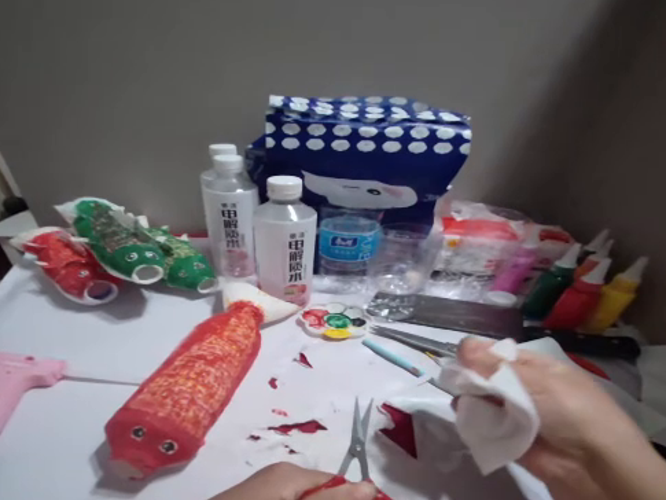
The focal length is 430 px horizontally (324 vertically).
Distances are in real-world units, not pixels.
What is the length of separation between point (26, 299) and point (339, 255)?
390 millimetres

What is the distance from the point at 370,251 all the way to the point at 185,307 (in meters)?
0.23

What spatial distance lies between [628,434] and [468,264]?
368 millimetres

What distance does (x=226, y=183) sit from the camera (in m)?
0.52

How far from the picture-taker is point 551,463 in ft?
0.69

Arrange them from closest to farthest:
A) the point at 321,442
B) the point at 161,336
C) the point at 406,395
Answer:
the point at 321,442 → the point at 406,395 → the point at 161,336

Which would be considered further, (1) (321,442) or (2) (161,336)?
(2) (161,336)

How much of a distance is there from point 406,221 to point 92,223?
1.181 ft

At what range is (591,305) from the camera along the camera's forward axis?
0.47 metres

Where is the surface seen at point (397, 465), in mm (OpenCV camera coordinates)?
(48, 206, 281)

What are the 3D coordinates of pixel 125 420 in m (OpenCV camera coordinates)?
(-0.134, 0.144, 0.243)

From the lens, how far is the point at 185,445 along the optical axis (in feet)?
0.80

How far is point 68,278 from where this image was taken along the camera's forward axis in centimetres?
45.0

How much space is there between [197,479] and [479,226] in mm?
483

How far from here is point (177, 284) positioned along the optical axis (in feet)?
1.65

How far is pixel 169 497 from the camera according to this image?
0.24 meters

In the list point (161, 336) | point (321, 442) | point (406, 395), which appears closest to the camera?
point (321, 442)

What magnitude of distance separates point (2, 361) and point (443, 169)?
492mm

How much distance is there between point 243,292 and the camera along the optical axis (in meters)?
0.44

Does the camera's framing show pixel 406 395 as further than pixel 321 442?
Yes

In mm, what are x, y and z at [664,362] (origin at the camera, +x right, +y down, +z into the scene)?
(314, 144, 418)

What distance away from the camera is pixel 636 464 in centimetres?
19.7
